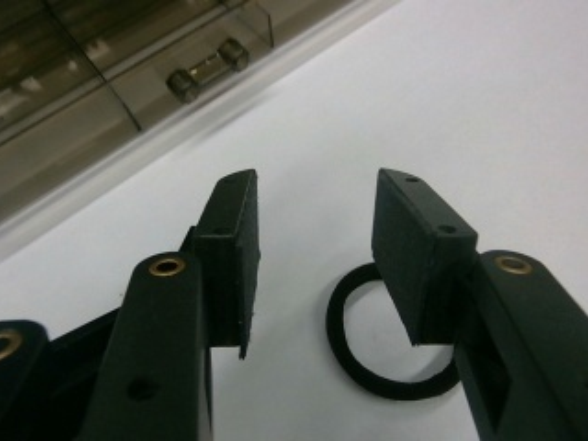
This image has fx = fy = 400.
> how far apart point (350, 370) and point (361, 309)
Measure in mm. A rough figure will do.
20 mm
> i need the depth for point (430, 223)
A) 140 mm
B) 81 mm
B) 81 mm
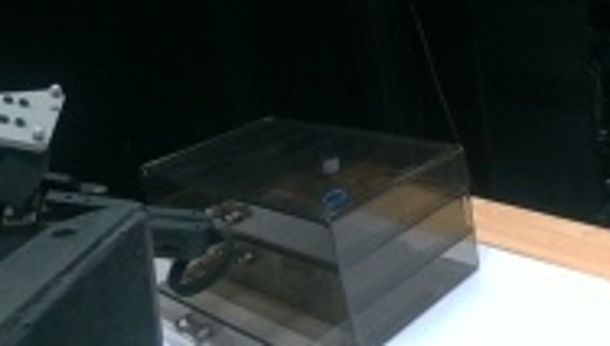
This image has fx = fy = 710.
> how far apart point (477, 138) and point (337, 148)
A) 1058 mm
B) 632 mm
A) 1058 mm
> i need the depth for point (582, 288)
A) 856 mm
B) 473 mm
B) 473 mm
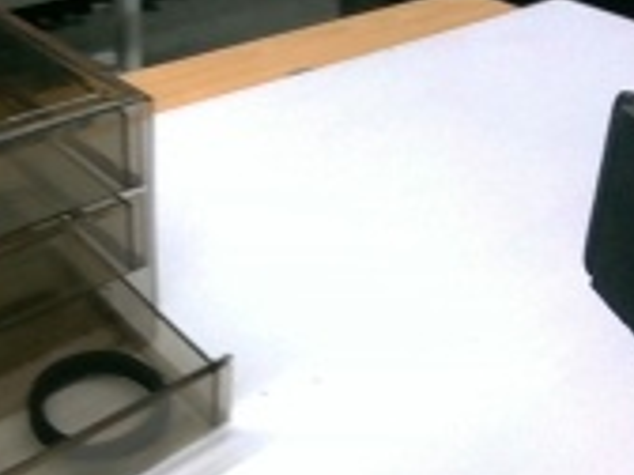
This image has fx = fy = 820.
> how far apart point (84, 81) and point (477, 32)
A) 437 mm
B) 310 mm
A) 437 mm
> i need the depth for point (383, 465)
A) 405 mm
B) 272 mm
B) 272 mm
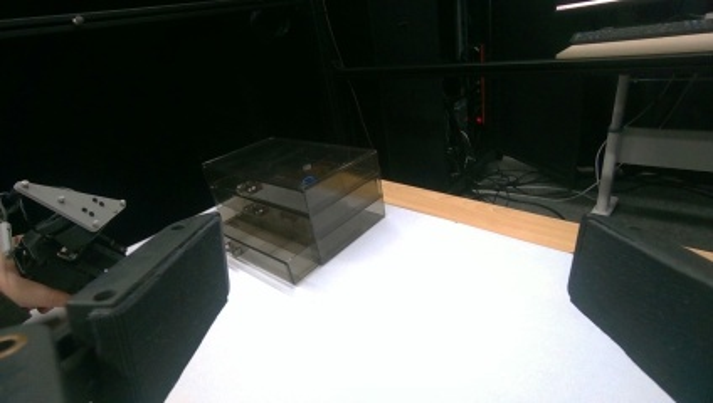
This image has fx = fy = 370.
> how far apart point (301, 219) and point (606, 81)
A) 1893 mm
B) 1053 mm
A) 1893 mm
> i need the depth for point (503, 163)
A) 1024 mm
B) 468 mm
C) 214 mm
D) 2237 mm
D) 2237 mm
